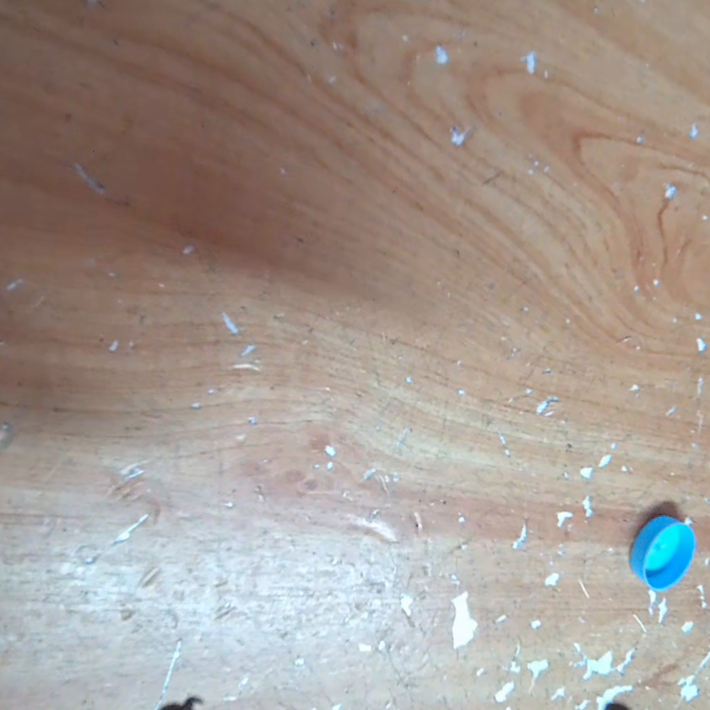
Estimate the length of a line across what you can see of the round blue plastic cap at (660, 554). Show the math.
True size ~ 2.6 cm
Edges: (643, 581), (682, 523)
Size in pixels = sqrt((682 - 643)**2 + (581 - 523)**2) = 70 px
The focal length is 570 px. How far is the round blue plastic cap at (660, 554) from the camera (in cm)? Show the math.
Distance from the camera = focal length * true size / size in pixels = 570 * 2.6 / 70 = 21.2 cm
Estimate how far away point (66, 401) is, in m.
0.126
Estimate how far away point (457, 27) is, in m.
0.141
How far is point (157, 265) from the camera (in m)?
0.127
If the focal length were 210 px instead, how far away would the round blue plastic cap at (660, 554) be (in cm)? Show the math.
Distance from the camera = focal length * true size / size in pixels = 210 * 2.6 / 70 = 7.8 cm
